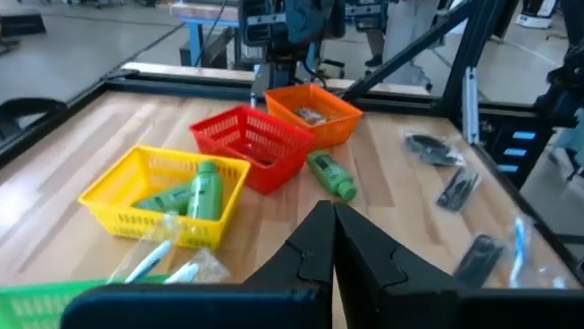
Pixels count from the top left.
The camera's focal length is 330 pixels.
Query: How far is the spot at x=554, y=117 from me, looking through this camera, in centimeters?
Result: 68.8 centimeters
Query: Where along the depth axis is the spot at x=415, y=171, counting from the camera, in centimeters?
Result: 52.0 centimeters
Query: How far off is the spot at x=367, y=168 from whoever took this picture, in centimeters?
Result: 51.7 centimeters
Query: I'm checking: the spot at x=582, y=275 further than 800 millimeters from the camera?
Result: no
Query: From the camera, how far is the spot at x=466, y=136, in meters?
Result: 0.620 meters
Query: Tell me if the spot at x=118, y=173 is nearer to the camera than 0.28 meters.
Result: no
